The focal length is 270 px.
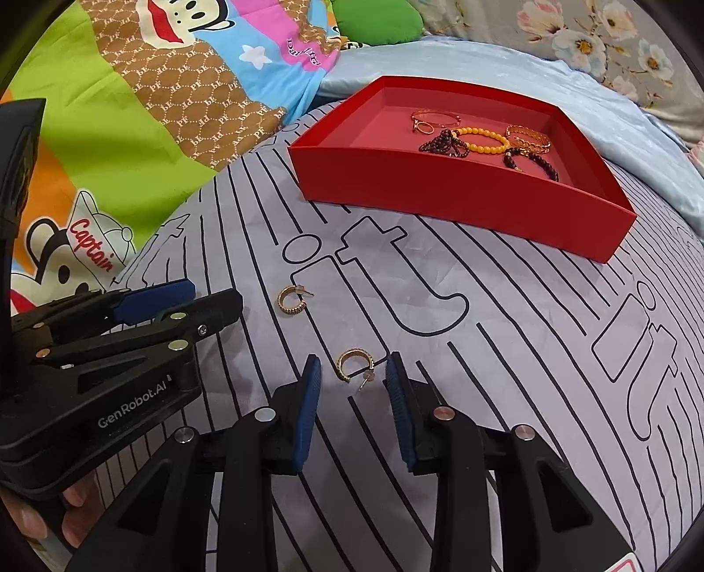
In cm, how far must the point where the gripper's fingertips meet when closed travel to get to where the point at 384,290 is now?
4.8

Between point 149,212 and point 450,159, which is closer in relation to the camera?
point 450,159

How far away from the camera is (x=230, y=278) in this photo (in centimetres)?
17.3

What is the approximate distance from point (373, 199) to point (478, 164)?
77mm

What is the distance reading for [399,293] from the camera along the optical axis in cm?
14.9

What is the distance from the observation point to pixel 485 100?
25.1cm

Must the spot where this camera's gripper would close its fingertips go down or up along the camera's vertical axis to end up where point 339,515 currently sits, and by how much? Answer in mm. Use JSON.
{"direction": "down", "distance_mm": 60}

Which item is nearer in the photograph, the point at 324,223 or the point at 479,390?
the point at 479,390

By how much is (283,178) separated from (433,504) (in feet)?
0.863

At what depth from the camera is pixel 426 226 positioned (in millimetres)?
173

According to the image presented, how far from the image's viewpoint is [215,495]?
9.8 centimetres

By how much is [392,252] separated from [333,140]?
0.429ft

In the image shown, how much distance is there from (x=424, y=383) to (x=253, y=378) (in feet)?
0.291

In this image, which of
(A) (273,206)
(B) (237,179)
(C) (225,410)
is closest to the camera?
(C) (225,410)

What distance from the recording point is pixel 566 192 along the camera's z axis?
112 mm

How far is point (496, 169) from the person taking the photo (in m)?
0.124

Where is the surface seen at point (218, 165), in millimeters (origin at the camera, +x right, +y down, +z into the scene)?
(-172, -167, 289)

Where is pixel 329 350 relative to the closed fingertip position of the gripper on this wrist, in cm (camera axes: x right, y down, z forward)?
(-1.3, -0.9, 0.7)

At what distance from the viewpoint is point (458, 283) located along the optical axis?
0.480 feet

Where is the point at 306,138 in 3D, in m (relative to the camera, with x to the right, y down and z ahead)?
(-0.035, -0.118, 0.179)

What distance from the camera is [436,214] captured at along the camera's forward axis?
0.562 ft

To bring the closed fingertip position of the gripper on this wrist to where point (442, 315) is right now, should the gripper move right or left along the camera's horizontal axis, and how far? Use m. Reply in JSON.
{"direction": "right", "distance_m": 0.045}

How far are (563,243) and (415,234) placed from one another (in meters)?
0.106

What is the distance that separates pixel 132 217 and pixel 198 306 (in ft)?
0.830

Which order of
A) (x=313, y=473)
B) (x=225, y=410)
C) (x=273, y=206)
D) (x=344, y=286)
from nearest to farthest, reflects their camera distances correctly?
(x=313, y=473)
(x=225, y=410)
(x=344, y=286)
(x=273, y=206)

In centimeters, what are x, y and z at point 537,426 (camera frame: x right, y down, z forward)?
(8.8, 6.2, 9.8)

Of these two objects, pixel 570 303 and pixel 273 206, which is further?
pixel 273 206
